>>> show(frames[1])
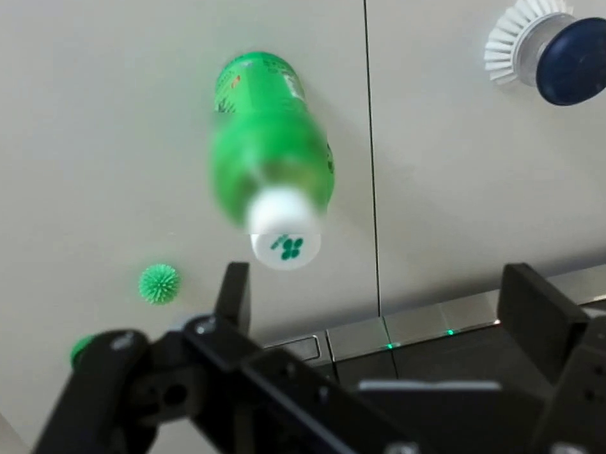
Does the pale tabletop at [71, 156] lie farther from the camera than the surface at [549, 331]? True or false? true
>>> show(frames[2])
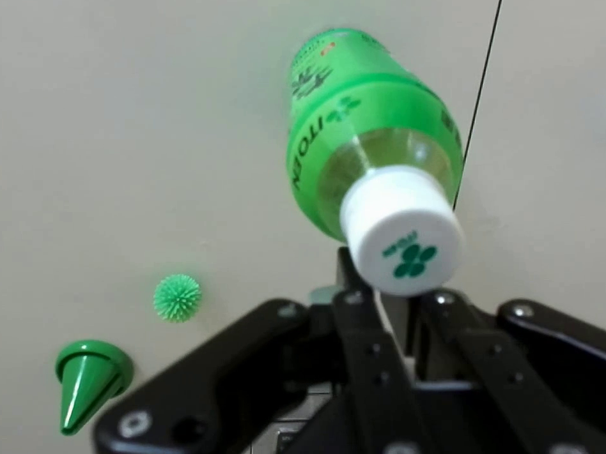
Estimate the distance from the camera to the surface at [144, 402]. 3.5 inches
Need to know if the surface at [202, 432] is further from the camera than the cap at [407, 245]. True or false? false
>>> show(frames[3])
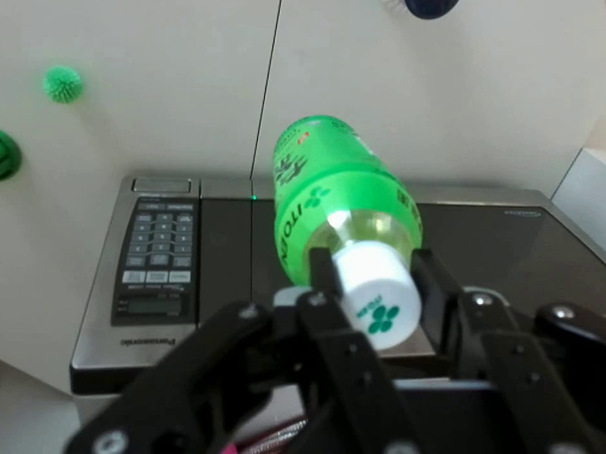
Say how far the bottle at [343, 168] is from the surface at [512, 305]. 13.4 inches
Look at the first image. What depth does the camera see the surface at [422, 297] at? 20.3 inches
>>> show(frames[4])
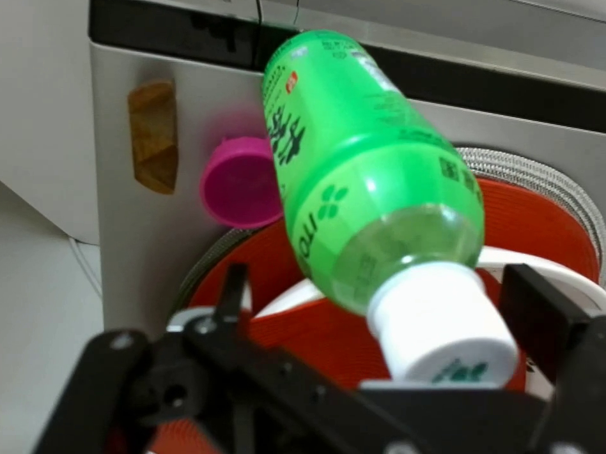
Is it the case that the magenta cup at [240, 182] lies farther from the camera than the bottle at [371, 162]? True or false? true
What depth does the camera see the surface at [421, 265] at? 4.9 inches
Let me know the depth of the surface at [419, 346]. 4.3 inches
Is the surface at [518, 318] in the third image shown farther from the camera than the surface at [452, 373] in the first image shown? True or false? false
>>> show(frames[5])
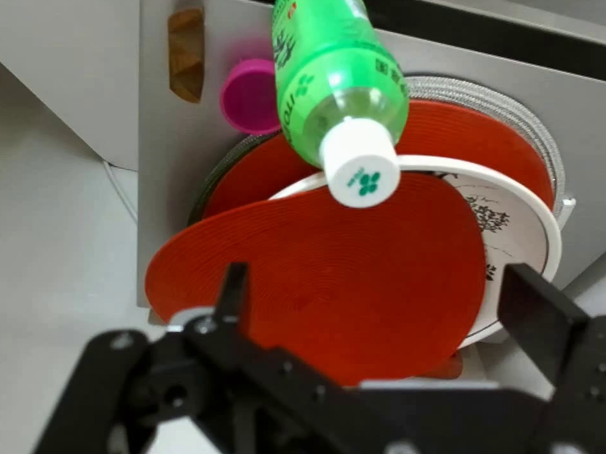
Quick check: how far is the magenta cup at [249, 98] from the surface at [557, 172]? 12.2 inches
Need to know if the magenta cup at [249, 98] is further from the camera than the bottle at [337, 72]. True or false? true
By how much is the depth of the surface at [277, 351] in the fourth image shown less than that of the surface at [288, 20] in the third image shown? 15.6 inches
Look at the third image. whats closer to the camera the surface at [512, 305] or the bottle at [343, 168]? the bottle at [343, 168]
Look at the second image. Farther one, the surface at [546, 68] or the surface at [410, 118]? the surface at [546, 68]
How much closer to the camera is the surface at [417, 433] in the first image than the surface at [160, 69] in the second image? 8.8 inches
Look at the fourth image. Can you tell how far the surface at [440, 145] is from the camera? 5.8 inches
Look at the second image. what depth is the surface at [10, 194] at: 13.7 inches
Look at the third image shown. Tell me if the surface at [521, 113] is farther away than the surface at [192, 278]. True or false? true
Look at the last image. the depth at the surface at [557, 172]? 18.2 inches
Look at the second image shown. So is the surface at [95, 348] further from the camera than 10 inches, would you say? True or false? true
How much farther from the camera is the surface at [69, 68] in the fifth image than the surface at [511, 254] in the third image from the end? 6.1 inches
